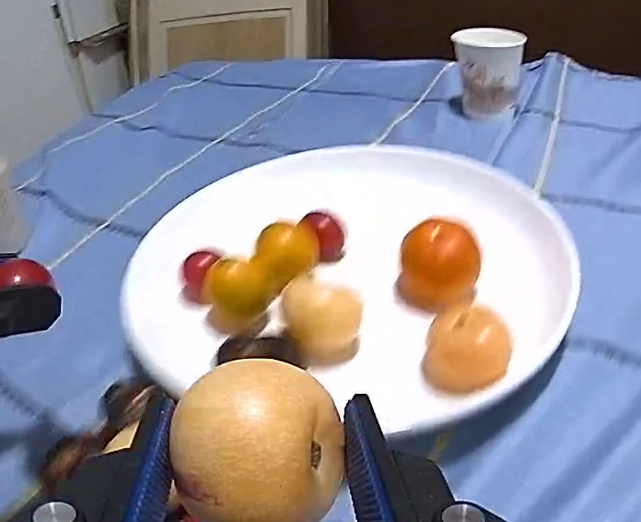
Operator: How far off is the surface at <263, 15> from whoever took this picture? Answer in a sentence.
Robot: Its depth is about 141.8 cm.
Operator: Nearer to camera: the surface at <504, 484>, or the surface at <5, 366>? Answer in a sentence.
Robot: That would be the surface at <504, 484>.
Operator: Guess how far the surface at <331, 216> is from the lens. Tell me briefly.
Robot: 34.8 cm or so.
